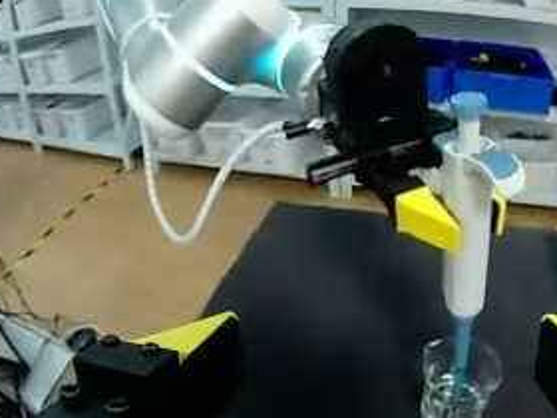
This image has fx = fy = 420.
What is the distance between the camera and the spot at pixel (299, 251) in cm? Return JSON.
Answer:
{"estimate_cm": 57.9}
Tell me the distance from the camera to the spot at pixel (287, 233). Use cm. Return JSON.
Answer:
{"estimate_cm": 61.4}
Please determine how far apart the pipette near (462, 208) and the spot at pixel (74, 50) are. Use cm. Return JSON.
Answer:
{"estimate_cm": 290.4}
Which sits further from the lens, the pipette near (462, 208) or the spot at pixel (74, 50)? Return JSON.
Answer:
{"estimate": "spot at pixel (74, 50)"}
